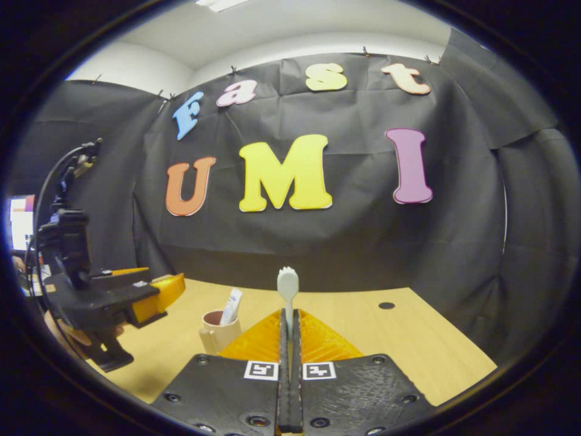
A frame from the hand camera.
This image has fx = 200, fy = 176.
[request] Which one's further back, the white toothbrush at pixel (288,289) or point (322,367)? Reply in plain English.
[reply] The white toothbrush at pixel (288,289), it's more distant.
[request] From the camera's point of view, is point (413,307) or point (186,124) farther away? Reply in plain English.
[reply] My answer is point (186,124).
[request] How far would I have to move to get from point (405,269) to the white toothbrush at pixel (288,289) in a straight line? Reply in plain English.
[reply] Estimated: 65.1 centimetres.
